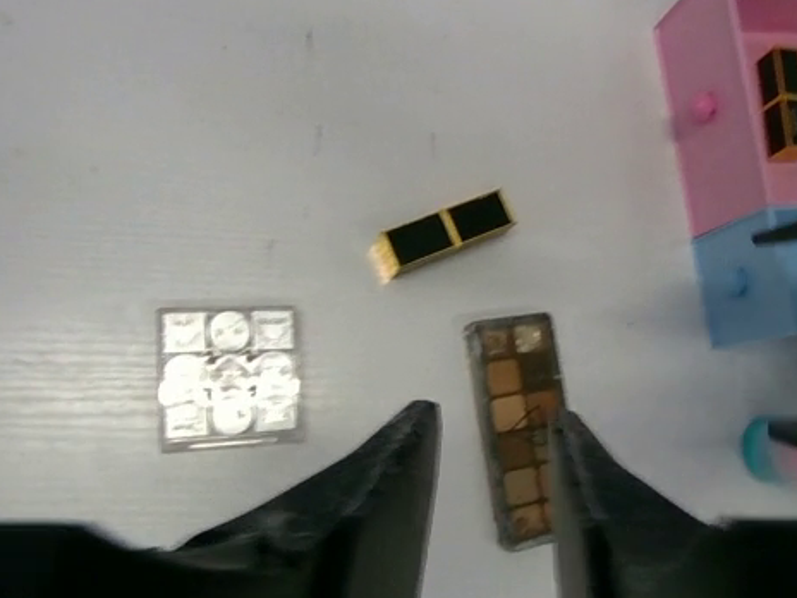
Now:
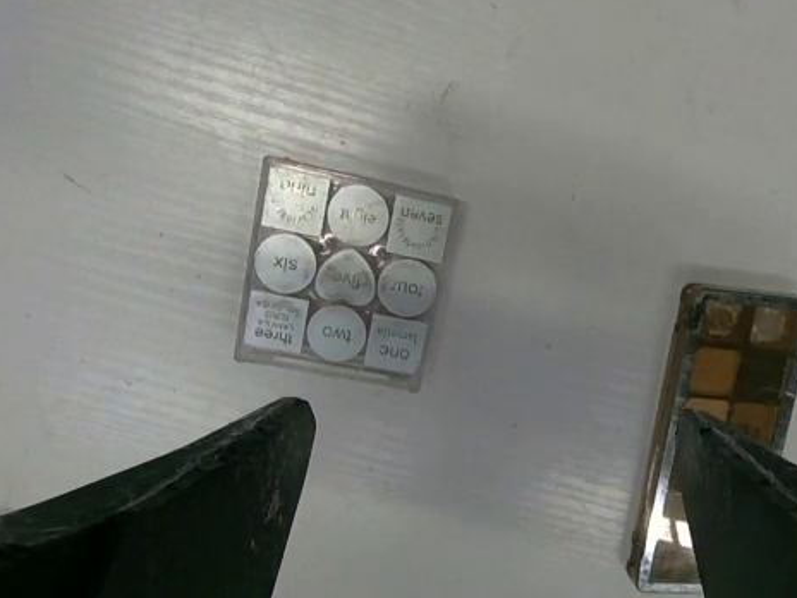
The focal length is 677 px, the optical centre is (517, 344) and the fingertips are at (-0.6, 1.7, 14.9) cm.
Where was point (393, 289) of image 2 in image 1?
[265, 374]
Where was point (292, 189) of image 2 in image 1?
[180, 325]
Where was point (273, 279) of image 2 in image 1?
[179, 388]
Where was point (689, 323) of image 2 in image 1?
[475, 349]
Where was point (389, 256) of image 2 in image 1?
[256, 352]
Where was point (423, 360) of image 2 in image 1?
[299, 416]
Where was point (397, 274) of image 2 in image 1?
[265, 362]
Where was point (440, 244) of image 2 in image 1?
[290, 336]
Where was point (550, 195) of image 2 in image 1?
[355, 289]
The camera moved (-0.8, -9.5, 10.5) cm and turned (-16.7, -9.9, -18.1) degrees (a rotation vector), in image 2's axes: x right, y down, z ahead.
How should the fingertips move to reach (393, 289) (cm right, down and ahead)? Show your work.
Match in image 1: (265, 374)
Lens distortion: small
Corrected for the turn = (265, 374) rotated by (16.7, 9.9, 18.1) degrees = (416, 117)
Parallax in y = 117 - 289 = -172 px
Pixels from centre = 117 - 344 = -227 px
Depth = (focal length × move down - pixels from centre × move ahead) / parallax = (677 × (-9.5) - (-227) × 10.5) / (-172) = (-6431.5 - (-2383.5)) / (-172) = -4048 / (-172) = 23.5 cm
Right of the camera = (x - centre x) × depth / focal length = (393 - 517) × 23.5 / 677 = -4.3 cm
Down from the camera = (y - centre y) × depth / focal length = (289 - 344) × 23.5 / 677 = -1.9 cm
From the fingertips = (right, down, depth) - fingertips = (-4.3, -1.9, 23.5) - (-0.6, 1.7, 14.9) = (-3.7, -3.6, 8.6) cm
Between the fingers? no
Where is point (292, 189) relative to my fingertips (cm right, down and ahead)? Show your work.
Match in image 1: (180, 325)
Lens distortion: small
Corrected for the turn = (180, 325) rotated by (16.7, 9.9, 18.1) degrees = (349, 42)
Parallax in y = 42 - 189 = -147 px
Pixels from centre = 42 - 344 = -302 px
Depth = (focal length × move down - pixels from centre × move ahead) / parallax = (677 × (-9.5) - (-302) × 10.5) / (-147) = (-6431.5 - (-3171)) / (-147) = -3260.5 / (-147) = 22.2 cm
Right of the camera = (x - centre x) × depth / focal length = (292 - 517) × 22.2 / 677 = -7.4 cm
Down from the camera = (y - centre y) × depth / focal length = (189 - 344) × 22.2 / 677 = -5.1 cm
From the fingertips = (right, down, depth) - fingertips = (-7.4, -5.1, 22.2) - (-0.6, 1.7, 14.9) = (-6.8, -6.8, 7.3) cm
Between the fingers? no
